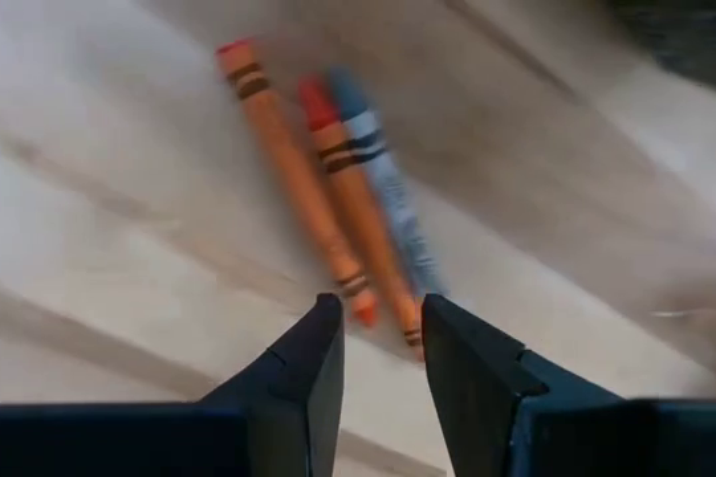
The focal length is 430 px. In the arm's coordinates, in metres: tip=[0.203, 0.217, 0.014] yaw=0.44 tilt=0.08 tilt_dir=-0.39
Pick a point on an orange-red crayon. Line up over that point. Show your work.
Orange-red crayon: pixel (236, 57)
Spot straight below the gripper: (382, 276)
Offset right in the picture ≈ -0.037 m
Offset up in the picture ≈ 0.060 m
Picture right, in the arm's axes = (cos(yaw), sin(yaw)) = (cos(0.44), sin(0.44)) = (0.905, 0.426)
Picture up, in the arm's axes = (-sin(yaw), cos(yaw)) = (-0.426, 0.905)
Move = offset right × picture right + offset up × picture up = -0.037 × (0.905, 0.426) + 0.060 × (-0.426, 0.905) = (-0.059, 0.039) m
New position = tip + move = (0.203, 0.217) + (-0.059, 0.039) = (0.144, 0.256) m
Distance to move = √((-0.059)² + 0.039²) = 0.071 m
Already lined up (within 0.02 m)? 0.071 ≥ 0.02, so no
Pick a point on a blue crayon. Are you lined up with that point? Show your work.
Blue crayon: pixel (369, 146)
Spot straight below the gripper: (382, 276)
Offset right in the picture ≈ -0.004 m
Offset up in the picture ≈ 0.037 m
Picture right, in the arm's axes = (cos(yaw), sin(yaw)) = (cos(0.44), sin(0.44)) = (0.905, 0.426)
Picture up, in the arm's axes = (-sin(yaw), cos(yaw)) = (-0.426, 0.905)
Move = offset right × picture right + offset up × picture up = -0.004 × (0.905, 0.426) + 0.037 × (-0.426, 0.905) = (-0.019, 0.032) m
New position = tip + move = (0.203, 0.217) + (-0.019, 0.032) = (0.184, 0.249) m
Distance to move = √((-0.019)² + 0.032²) = 0.037 m
Lined up (within 0.02 m)? 0.037 ≥ 0.02, so no
